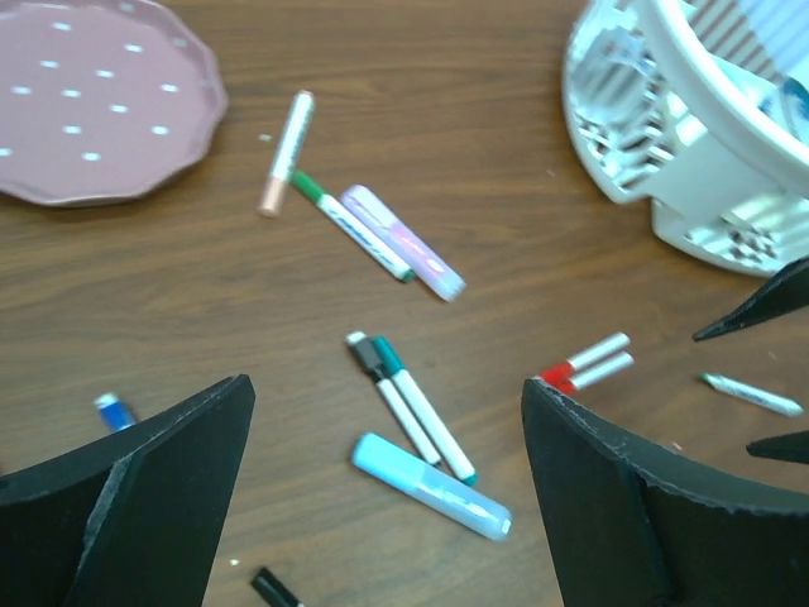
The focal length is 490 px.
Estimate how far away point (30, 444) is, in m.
0.281
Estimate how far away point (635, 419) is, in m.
0.407
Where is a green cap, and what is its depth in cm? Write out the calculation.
Position in the image: (383, 348)
Endpoints: (377, 337), (397, 371)
Apparent size = √((397 - 377)² + (371 - 337)²) = 39 px
True size ≈ 2.8 cm
Depth = focal length × true size / apparent size = 490 × 2.8 / 39 = 35.2 cm
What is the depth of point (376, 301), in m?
0.376
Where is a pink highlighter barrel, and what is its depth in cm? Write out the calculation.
Position in the image: (358, 199)
Endpoints: (348, 190), (458, 294)
Apparent size = √((458 - 348)² + (294 - 190)²) = 151 px
True size ≈ 11.9 cm
Depth = focal length × true size / apparent size = 490 × 11.9 / 151 = 38.6 cm
